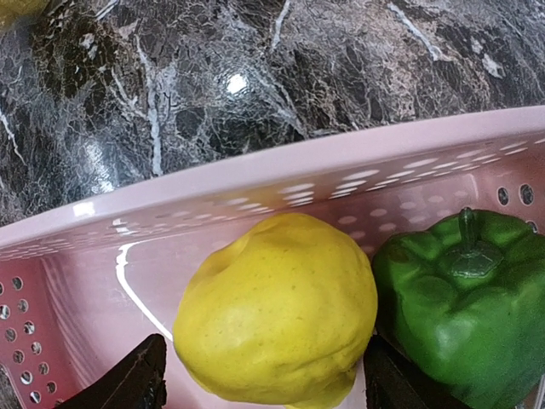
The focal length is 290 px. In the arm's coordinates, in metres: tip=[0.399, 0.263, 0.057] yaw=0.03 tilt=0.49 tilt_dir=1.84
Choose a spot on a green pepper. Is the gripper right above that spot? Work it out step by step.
Green pepper: pixel (461, 283)
Where the gripper would land: (265, 353)
Offset right in the picture ≈ 0.060 m
Offset up in the picture ≈ 0.028 m
Picture right, in the arm's axes = (cos(yaw), sin(yaw)) = (cos(0.03), sin(0.03)) = (1.000, 0.030)
Picture up, in the arm's axes = (-sin(yaw), cos(yaw)) = (-0.030, 1.000)
Move = offset right · picture right + offset up · picture up = 0.060 · (1.000, 0.030) + 0.028 · (-0.030, 1.000) = (0.059, 0.030) m
New position = tip + move = (0.399, 0.263) + (0.059, 0.030) = (0.458, 0.293) m
Distance to move = √(0.059² + 0.030²) = 0.066 m
Lined up (within 0.02 m)? 0.066 ≥ 0.02, so no
